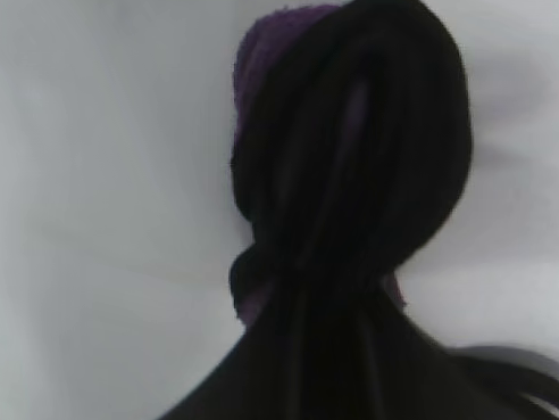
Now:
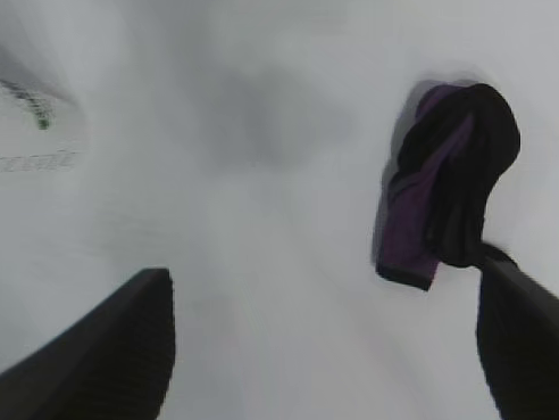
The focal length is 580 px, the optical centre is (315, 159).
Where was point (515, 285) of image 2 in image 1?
on the gripper
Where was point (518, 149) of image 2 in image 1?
out of view
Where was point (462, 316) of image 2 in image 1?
out of view
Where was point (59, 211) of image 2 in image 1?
out of view
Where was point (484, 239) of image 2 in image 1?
out of view
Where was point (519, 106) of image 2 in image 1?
out of view
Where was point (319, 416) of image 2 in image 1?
out of view
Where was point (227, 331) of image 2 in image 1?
out of view
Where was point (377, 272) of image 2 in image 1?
out of view
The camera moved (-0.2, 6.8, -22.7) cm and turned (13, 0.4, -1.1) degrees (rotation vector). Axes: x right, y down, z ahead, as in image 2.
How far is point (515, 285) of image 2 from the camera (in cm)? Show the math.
Same point in image 1: it moves with the camera, so can't triangulate
Depth by eye ~ 10.4 cm
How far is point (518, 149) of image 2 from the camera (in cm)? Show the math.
Same point in image 1: out of view, so can't triangulate
Depth by eye ~ 34.2 cm
